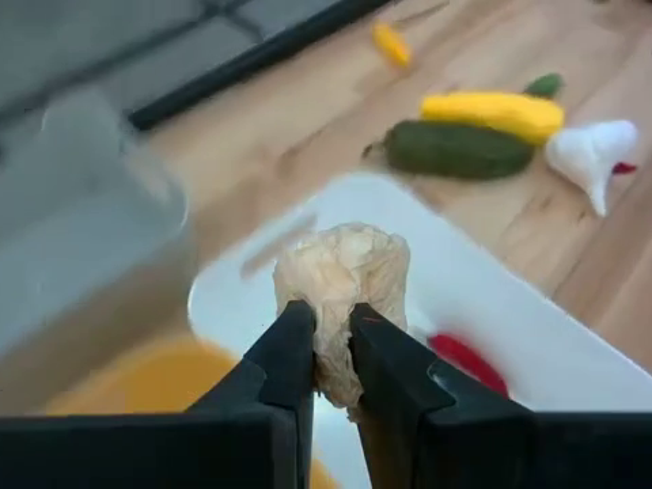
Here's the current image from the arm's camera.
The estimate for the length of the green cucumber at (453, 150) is 12.6cm.
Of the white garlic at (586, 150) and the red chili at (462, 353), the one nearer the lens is the red chili.
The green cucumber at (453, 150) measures 4.4cm across.
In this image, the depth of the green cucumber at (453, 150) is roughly 35.1cm.
